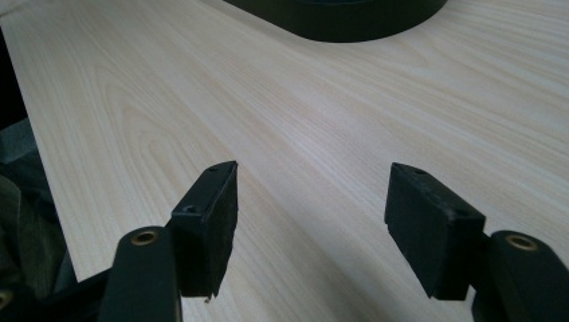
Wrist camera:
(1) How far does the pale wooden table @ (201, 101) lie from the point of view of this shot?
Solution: 211mm
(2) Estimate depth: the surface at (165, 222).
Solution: 162mm
